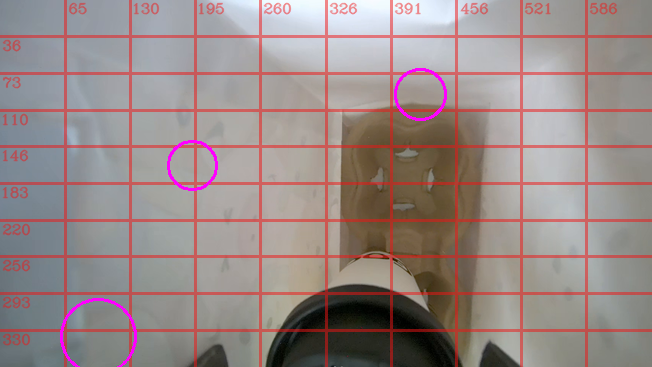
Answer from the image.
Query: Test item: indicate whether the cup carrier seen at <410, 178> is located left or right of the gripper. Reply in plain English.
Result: In this image, the cup carrier seen at <410, 178> sits on the gripper's right.
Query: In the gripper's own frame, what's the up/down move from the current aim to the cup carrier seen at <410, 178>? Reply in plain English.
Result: In the gripper frame, the vertical correction needed to align with the cup carrier seen at <410, 178> is 1.9 centimeters up.
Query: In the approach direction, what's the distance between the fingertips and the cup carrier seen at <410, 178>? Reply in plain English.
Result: The forward distance from the fingertips along the tool axis to the cup carrier seen at <410, 178> is 13.4 centimeters.
